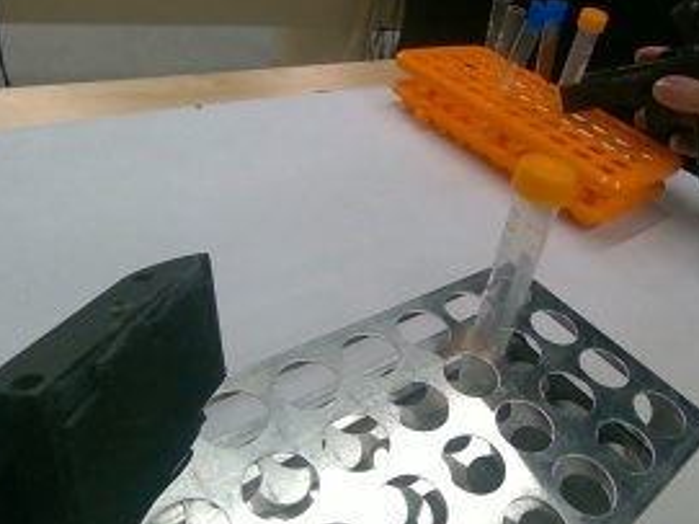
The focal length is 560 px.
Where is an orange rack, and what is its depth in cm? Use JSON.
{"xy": [499, 117], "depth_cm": 44.2}
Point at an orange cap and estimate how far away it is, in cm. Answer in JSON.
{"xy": [542, 179], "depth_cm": 18.8}
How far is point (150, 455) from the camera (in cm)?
7.2
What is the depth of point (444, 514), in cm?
14.3
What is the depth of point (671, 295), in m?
0.388
